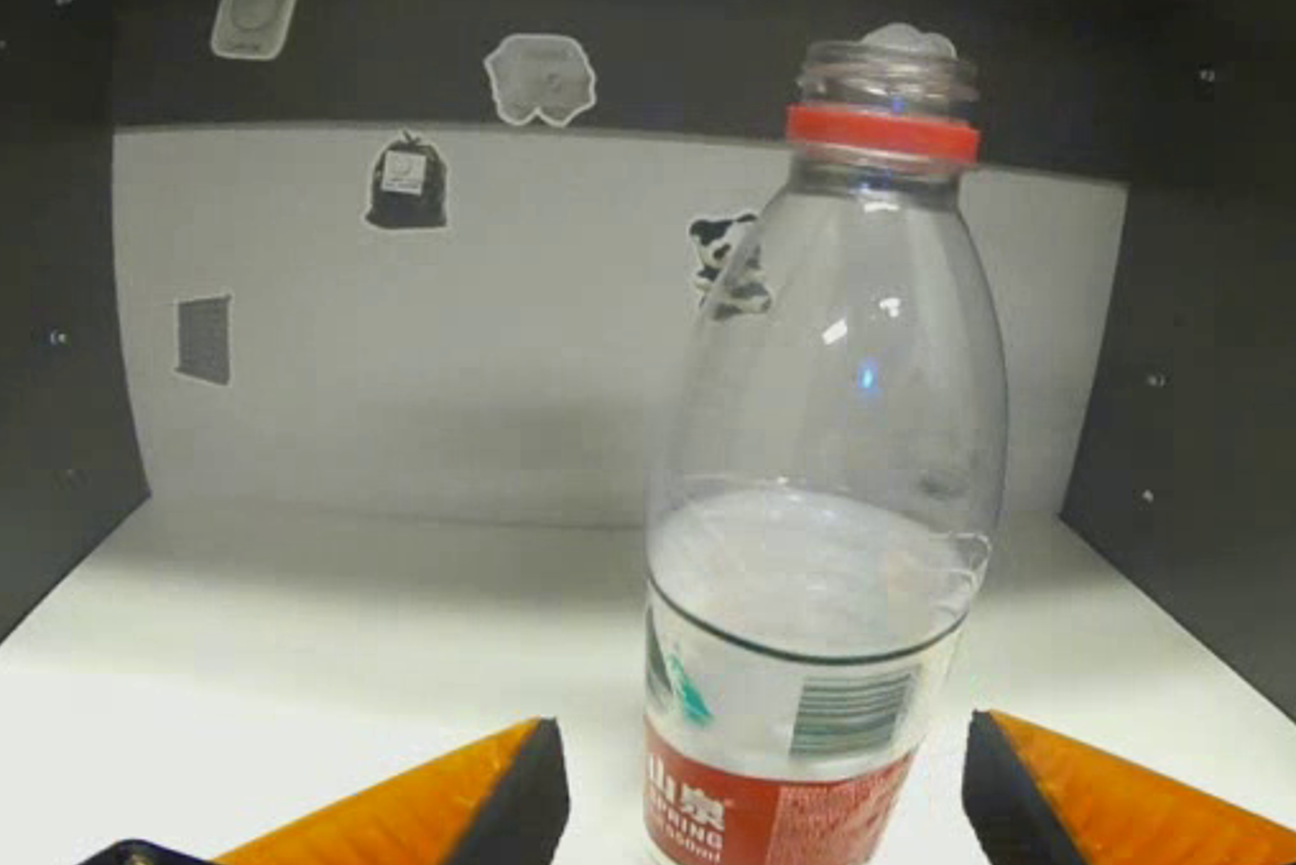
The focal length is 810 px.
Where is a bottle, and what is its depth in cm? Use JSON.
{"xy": [817, 509], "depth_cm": 11.9}
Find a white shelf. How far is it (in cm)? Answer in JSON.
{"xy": [256, 685], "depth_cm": 22.2}
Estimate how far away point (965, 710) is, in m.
0.264
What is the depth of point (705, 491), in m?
0.125
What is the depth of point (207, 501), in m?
0.333
